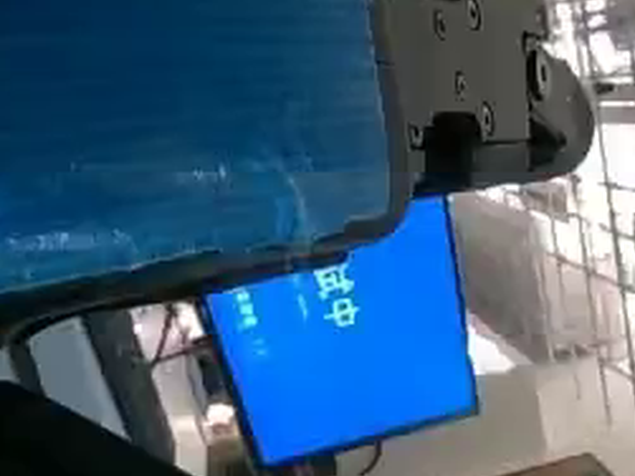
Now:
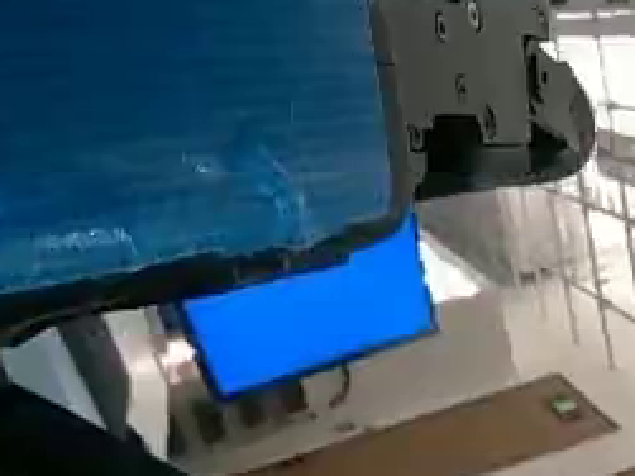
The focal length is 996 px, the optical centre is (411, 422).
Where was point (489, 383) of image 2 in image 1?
[520, 460]
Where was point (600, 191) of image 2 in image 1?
out of view
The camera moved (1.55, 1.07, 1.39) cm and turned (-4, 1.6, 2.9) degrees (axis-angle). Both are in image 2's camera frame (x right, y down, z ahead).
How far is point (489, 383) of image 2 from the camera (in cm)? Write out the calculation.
In image 1: (520, 460)
Lens distortion: small
Corrected for the turn = (520, 460) rotated by (4, -1.6, -2.9) degrees = (492, 386)
Disparity in x = 492 - 489 = 3 px, too small to triangulate
Depth: about 477.9 cm
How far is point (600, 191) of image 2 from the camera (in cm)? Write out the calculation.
In image 1: out of view, so can't triangulate
Depth: about 479.3 cm
